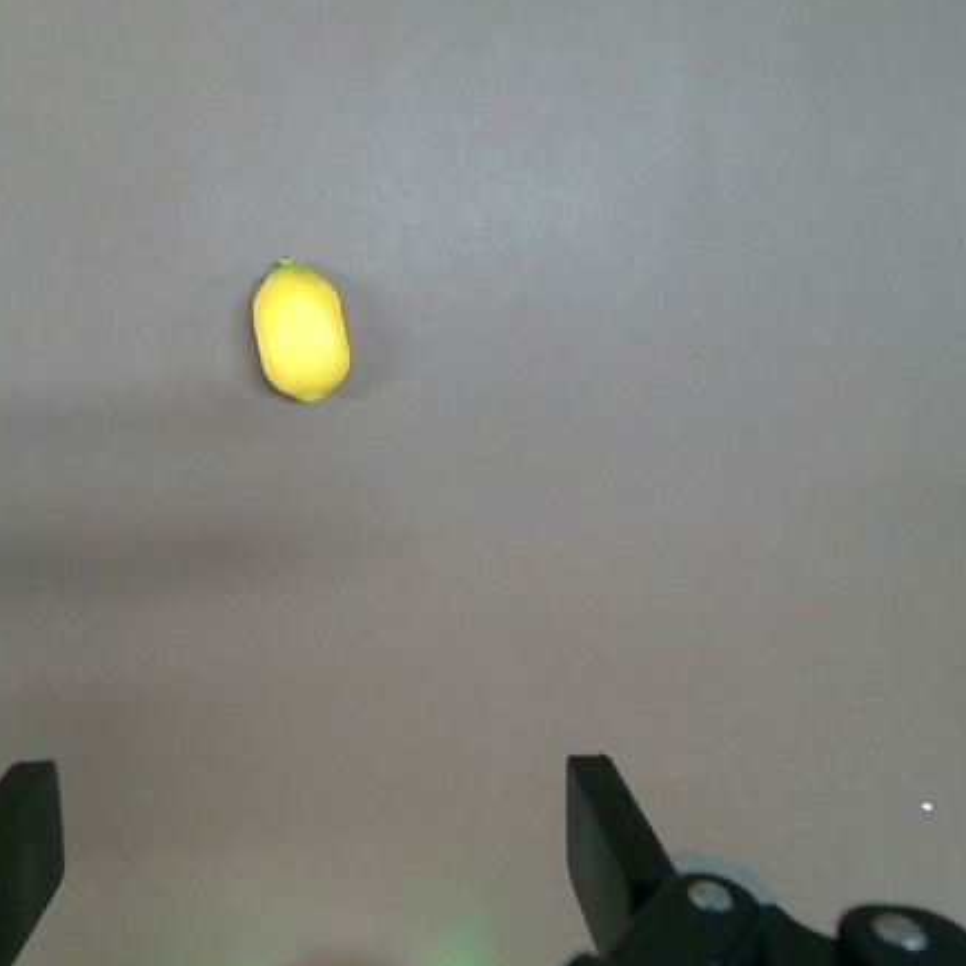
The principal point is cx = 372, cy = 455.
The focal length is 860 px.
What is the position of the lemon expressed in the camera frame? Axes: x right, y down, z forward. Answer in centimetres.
(-4.4, -7.6, 52.8)
